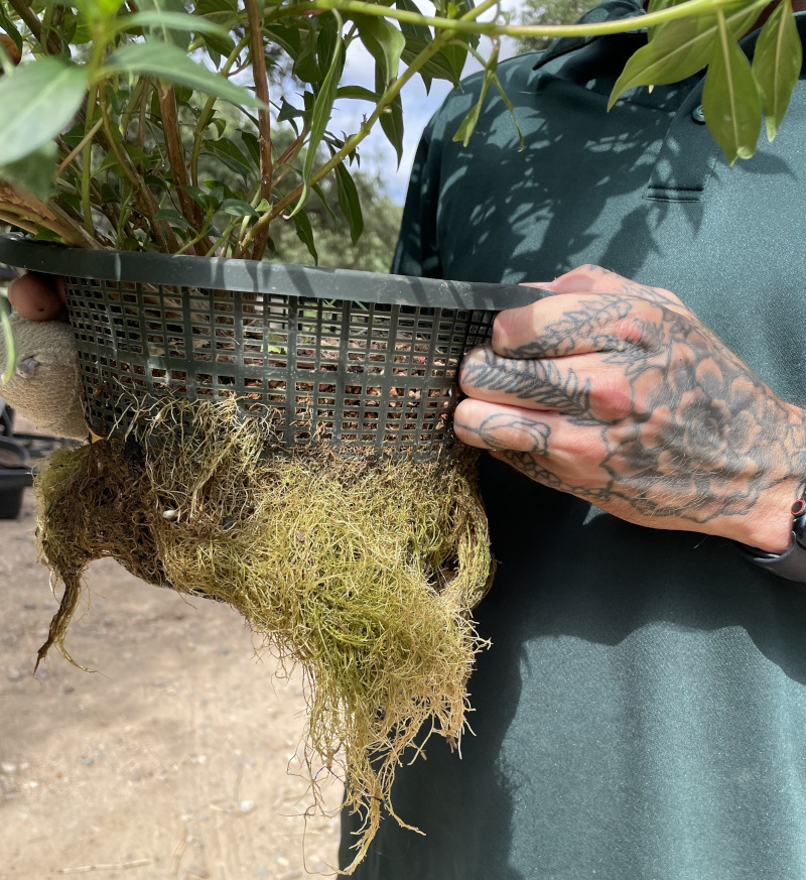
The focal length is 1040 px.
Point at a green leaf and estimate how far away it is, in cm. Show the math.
Location: (319, 121)
Edge pixels: (297, 232), (340, 36)
Apparent size = sqrt((340 - 297)^2 + (232 - 36)^2) = 201 px
Actual size ≈ 6.6 cm
Depth = focal length * actual size / apparent size = 1040 * 6.6 / 201 = 34.1 cm
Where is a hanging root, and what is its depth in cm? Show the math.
Location: (295, 571)
Edge pixels: (57, 454), (468, 671)
Apparent size = sqrt((468 - 57)^2 + (671 - 454)^2) = 465 px
Actual size ≈ 17.3 cm
Depth = focal length * actual size / apparent size = 1040 * 17.3 / 465 = 38.7 cm
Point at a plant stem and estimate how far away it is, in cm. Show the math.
Location: (354, 138)
Edge pixels: (241, 251), (473, 11)
Apparent size = sqrt((473 - 241)^2 + (251 - 11)^2) = 334 px
Actual size ≈ 11.7 cm
Depth = focal length * actual size / apparent size = 1040 * 11.7 / 334 = 36.4 cm
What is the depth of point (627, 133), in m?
0.494
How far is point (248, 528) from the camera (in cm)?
37.9
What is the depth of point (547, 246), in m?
0.497
